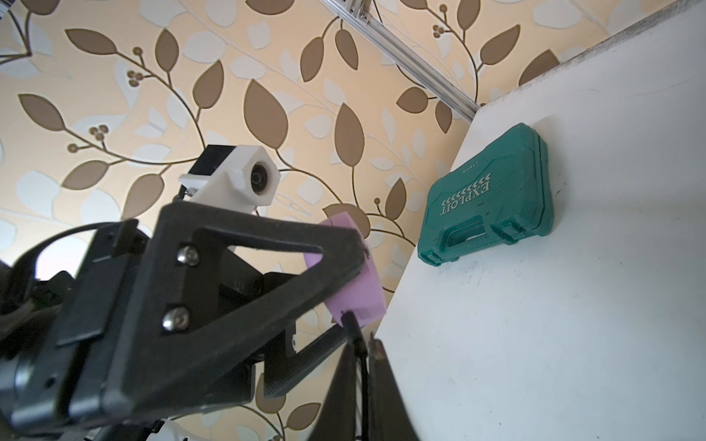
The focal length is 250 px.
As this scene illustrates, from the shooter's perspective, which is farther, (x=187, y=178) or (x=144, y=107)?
(x=144, y=107)

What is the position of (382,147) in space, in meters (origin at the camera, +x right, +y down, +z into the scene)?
(0.066, -0.179, 0.690)

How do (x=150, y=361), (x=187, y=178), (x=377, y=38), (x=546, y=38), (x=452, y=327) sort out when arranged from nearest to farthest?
(x=150, y=361) < (x=187, y=178) < (x=452, y=327) < (x=546, y=38) < (x=377, y=38)

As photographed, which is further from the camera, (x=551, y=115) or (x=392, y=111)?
(x=392, y=111)

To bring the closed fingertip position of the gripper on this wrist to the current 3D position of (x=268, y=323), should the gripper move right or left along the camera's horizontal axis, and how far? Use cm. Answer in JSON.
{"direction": "left", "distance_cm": 3.3}

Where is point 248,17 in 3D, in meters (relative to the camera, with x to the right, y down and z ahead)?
(-0.262, -0.440, 0.584)

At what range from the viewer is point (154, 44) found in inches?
20.77

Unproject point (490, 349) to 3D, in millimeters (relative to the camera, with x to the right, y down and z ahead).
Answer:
(178, 168, 334)

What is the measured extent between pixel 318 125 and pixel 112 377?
0.620 meters

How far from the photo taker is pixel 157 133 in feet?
1.745

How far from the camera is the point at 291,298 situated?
91 mm

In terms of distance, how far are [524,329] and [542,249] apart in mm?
102

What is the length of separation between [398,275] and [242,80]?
0.616m

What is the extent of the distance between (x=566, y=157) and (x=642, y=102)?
0.300 feet

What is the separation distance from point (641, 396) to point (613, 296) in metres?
0.080

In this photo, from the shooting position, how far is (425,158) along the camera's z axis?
0.729 m

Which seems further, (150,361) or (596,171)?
(596,171)

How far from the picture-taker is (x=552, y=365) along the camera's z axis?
265 mm

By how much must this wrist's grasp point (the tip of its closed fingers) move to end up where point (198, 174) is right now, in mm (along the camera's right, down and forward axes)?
(-120, -80, 88)

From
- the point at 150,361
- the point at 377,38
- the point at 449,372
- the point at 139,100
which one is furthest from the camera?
the point at 377,38

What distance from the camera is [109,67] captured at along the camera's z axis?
0.503m

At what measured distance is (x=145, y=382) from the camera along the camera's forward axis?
78 millimetres

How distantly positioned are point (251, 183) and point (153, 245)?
10.1 centimetres

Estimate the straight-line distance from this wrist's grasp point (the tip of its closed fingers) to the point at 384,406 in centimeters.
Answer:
3.0

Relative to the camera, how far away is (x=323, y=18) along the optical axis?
24.97 inches

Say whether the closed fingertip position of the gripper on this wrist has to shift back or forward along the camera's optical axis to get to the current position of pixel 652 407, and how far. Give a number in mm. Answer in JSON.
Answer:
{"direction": "forward", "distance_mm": 99}

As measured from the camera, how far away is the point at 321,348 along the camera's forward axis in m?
0.155
